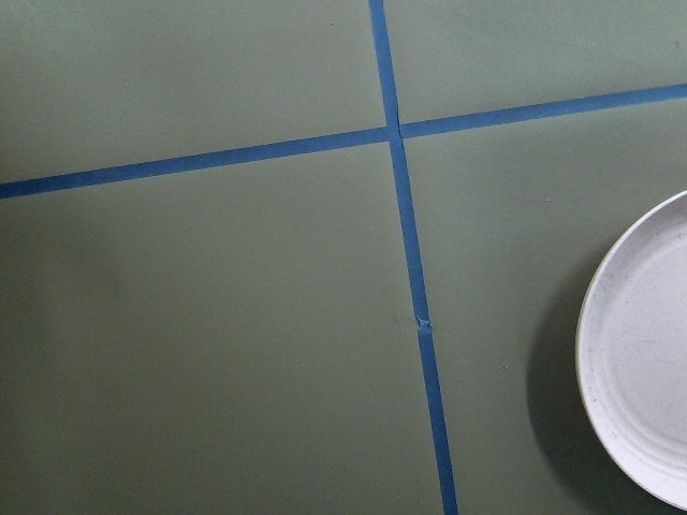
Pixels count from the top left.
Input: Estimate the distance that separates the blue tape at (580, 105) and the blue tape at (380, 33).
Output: Roughly 14.7 cm.
